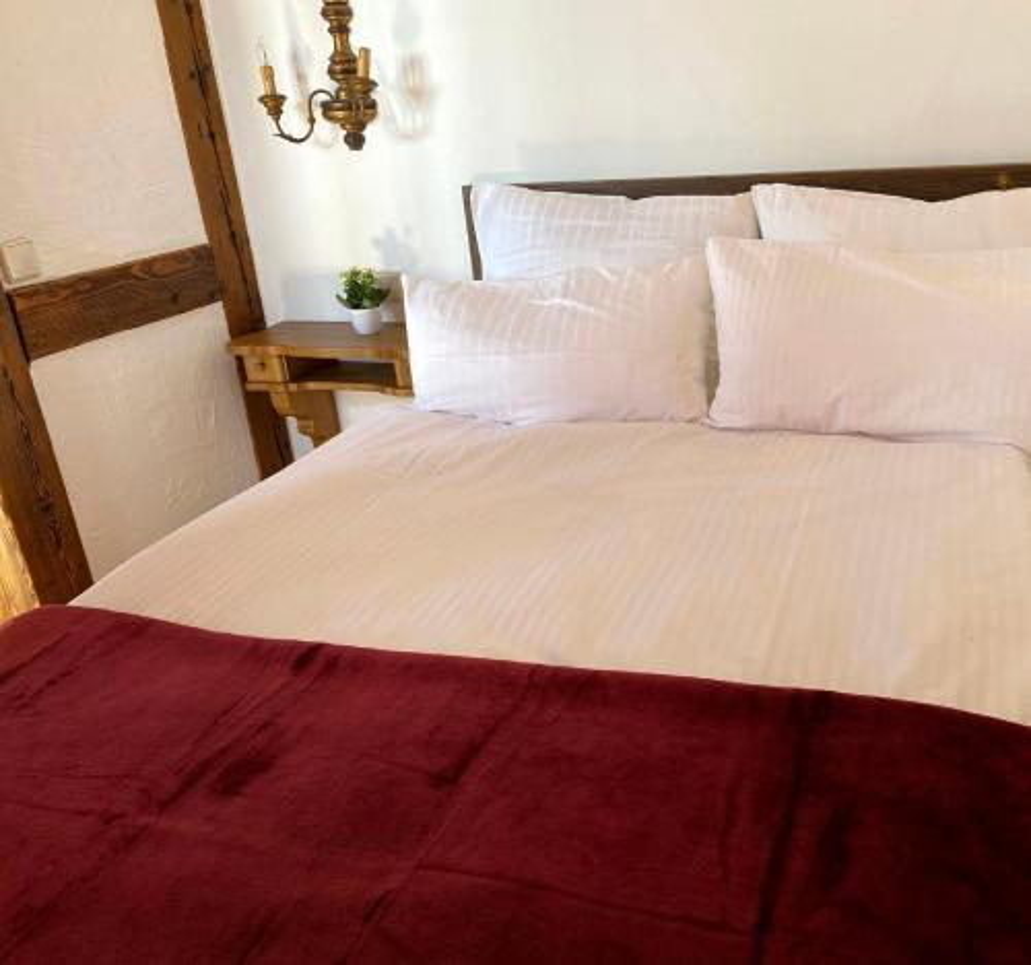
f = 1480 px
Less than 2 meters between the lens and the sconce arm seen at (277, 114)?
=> no
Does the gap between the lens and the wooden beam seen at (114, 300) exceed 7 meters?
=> no
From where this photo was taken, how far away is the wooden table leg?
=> Close to 4.15 meters.
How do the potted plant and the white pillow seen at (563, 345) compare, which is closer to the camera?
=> It's the white pillow.
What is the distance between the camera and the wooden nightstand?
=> Close to 4.13 meters.
